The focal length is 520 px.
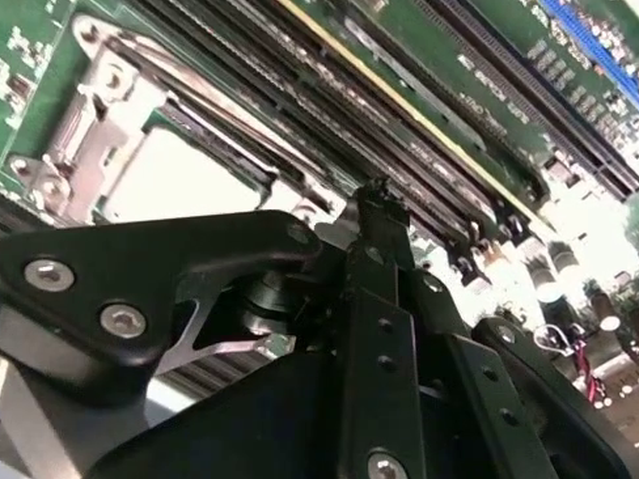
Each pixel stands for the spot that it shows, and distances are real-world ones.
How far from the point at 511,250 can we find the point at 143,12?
4.87 inches

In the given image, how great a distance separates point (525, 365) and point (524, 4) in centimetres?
9.1

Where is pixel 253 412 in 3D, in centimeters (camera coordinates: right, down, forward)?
(-0.9, 2.4, 7.2)

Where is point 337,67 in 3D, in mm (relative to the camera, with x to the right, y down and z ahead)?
(5, -47, 143)

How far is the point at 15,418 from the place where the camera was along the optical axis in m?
0.071

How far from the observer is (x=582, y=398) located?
0.334 ft

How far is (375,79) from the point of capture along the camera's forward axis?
14.1cm

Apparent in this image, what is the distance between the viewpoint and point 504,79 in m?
0.140

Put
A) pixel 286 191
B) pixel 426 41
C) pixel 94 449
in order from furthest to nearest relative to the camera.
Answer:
pixel 286 191
pixel 426 41
pixel 94 449

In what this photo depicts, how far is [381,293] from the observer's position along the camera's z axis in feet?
0.352

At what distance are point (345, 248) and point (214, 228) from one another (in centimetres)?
3.7

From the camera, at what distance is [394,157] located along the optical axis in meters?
0.155

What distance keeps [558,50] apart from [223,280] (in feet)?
0.353

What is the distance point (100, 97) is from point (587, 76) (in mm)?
137

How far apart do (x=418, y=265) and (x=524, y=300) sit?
0.042m

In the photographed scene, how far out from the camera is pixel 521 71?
0.428 feet

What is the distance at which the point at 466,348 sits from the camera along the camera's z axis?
0.096 m

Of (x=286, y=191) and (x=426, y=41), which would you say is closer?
(x=426, y=41)

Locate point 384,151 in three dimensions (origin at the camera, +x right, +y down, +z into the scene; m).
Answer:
(0.019, -0.026, 0.155)

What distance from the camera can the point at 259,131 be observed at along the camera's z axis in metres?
0.156

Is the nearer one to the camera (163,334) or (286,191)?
(163,334)

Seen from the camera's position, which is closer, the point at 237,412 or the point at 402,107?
the point at 237,412

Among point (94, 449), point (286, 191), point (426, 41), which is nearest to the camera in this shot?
point (94, 449)
